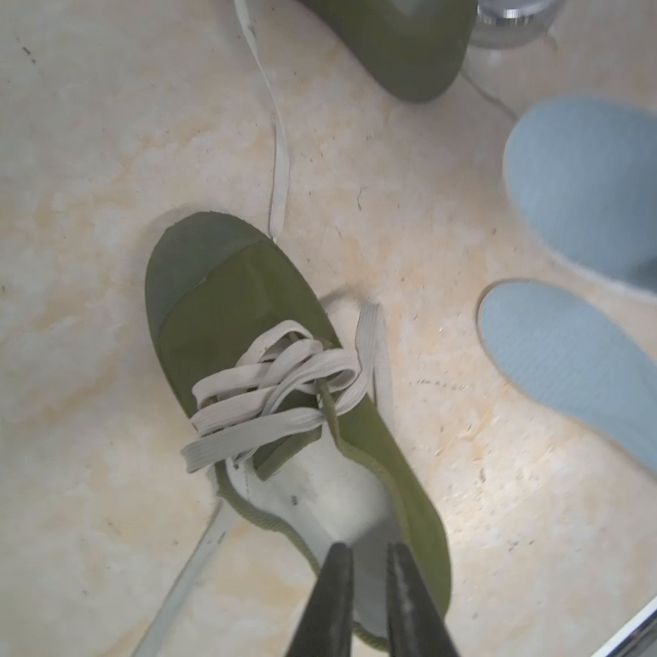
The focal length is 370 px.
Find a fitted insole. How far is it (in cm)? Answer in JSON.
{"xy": [557, 347], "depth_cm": 27.3}
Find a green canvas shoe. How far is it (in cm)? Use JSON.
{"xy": [276, 393], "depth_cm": 16.2}
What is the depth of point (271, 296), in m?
0.20
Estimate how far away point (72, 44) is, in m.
0.25
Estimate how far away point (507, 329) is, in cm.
27.1
